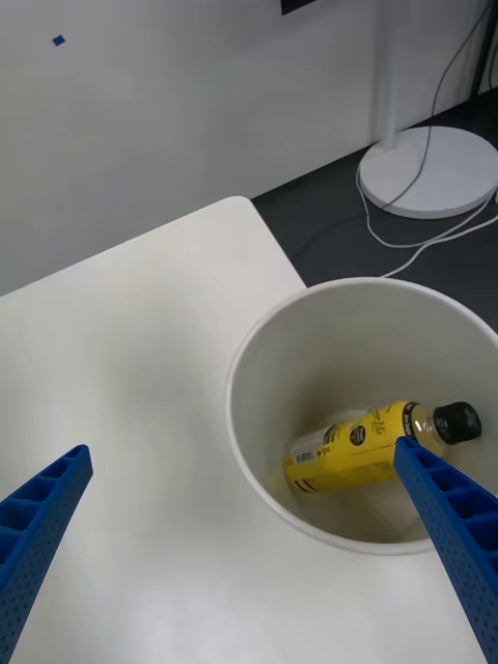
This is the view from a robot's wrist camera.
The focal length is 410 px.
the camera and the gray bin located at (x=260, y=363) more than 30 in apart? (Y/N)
N.
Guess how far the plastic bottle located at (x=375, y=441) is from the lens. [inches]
14.0
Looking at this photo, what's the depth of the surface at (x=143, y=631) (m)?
0.436
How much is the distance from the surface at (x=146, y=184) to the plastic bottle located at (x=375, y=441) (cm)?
154.8
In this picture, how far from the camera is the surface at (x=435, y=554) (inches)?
16.5
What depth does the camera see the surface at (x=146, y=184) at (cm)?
163.8
